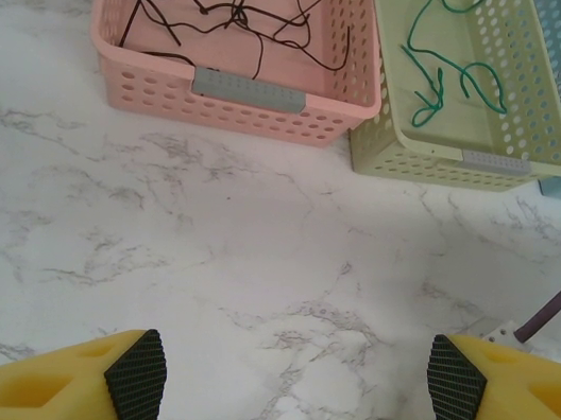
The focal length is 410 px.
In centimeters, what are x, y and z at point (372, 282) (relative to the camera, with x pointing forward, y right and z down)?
(36.6, 8.2, 6.5)

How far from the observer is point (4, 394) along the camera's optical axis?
6.8 centimetres

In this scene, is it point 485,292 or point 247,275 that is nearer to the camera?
point 247,275

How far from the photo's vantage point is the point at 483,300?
40.2cm

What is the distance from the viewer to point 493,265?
1.380ft

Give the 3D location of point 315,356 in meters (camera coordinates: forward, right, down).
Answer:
(0.327, 0.028, 0.118)

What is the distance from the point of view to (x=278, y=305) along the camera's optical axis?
331 millimetres

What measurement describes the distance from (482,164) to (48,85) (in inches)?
13.99

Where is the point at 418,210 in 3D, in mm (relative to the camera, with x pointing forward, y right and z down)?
(410, 138, 1)

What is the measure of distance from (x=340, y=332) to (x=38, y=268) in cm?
23.1

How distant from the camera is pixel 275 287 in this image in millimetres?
335

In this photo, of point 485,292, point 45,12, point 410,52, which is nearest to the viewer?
point 45,12

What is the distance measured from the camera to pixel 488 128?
0.480 meters

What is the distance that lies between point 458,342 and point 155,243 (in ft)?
0.877

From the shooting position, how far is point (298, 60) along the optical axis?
0.414 meters

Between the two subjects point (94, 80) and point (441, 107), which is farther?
point (441, 107)

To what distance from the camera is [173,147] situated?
345 mm

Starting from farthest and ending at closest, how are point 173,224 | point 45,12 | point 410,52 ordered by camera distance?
point 410,52 → point 45,12 → point 173,224

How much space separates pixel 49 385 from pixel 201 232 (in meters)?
0.258

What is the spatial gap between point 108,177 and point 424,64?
1.195 ft

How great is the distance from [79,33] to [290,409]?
0.347 metres

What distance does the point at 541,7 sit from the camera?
0.504 meters

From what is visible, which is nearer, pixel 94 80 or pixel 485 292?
pixel 94 80
